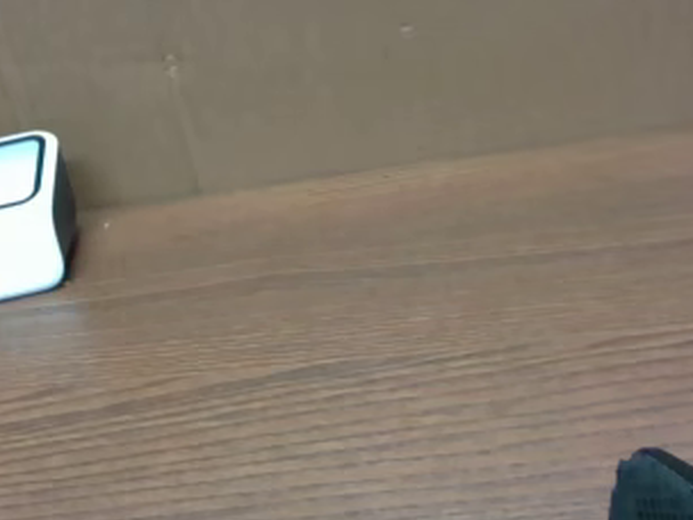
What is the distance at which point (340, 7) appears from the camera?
568mm

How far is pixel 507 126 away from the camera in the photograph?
61.4cm

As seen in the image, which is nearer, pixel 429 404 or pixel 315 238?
pixel 429 404

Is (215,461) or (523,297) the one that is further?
(523,297)

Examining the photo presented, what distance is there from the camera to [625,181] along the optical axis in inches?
21.75

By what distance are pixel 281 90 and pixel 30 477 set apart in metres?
0.36

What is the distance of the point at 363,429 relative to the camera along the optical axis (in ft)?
1.21

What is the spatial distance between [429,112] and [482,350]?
26.2 cm

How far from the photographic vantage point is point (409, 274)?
48.6 cm

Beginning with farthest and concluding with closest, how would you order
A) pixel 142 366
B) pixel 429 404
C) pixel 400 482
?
1. pixel 142 366
2. pixel 429 404
3. pixel 400 482

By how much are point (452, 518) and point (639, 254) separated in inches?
8.99

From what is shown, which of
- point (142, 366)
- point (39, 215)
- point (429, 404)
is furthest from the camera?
point (39, 215)

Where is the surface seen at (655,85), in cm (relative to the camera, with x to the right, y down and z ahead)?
(23.9, -13.7, 59.6)

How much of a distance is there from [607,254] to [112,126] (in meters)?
0.41

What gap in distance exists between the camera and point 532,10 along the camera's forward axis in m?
0.57

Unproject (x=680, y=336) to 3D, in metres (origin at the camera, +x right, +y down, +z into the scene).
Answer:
(0.168, 0.038, 0.397)

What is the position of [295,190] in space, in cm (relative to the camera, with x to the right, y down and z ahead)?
(-4.4, -5.9, 62.4)

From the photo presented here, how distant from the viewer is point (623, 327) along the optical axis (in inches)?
16.16

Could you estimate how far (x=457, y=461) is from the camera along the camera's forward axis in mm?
344

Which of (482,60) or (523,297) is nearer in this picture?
(523,297)

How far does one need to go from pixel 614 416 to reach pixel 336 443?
0.13 metres

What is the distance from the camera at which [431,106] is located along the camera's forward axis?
60.7 cm

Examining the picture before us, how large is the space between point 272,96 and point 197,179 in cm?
10.3
